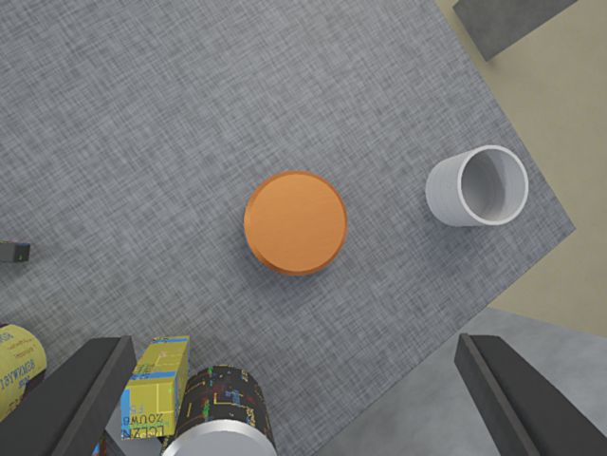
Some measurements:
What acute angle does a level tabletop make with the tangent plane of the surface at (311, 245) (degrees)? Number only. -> 0
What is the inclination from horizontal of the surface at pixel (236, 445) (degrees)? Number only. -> 0
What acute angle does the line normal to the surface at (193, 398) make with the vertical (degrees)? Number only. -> 90
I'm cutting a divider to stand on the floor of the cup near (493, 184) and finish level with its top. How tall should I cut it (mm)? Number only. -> 50
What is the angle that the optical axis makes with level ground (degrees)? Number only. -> 79
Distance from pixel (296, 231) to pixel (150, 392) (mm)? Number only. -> 152
